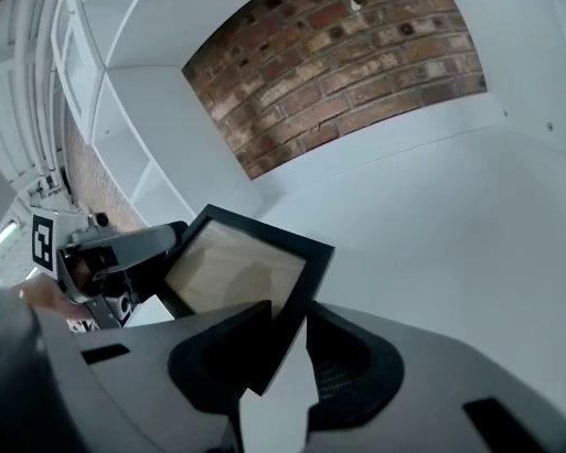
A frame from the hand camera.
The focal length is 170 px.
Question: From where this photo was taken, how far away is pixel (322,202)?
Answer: 34.0 cm

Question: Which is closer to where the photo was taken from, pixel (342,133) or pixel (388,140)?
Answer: pixel (388,140)

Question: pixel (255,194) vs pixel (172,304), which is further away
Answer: pixel (255,194)

